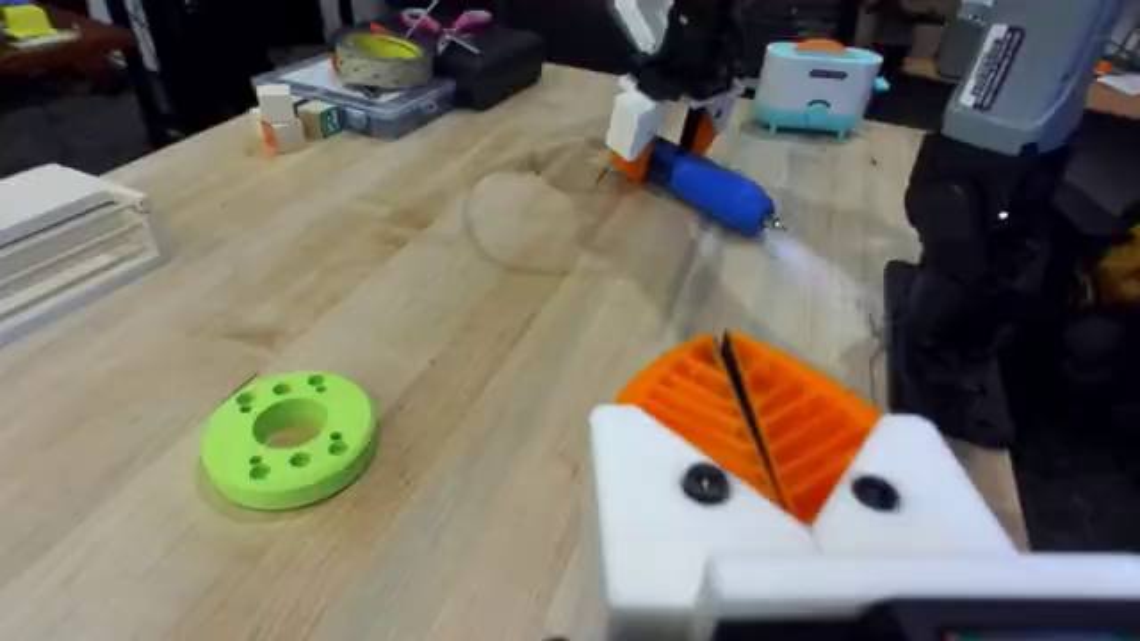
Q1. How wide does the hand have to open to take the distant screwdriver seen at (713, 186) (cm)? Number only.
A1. 4.4

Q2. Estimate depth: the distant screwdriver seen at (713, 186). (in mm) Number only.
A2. 583

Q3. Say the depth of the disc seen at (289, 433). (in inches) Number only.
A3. 14.4

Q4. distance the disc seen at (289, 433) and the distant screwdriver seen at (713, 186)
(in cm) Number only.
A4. 40.7

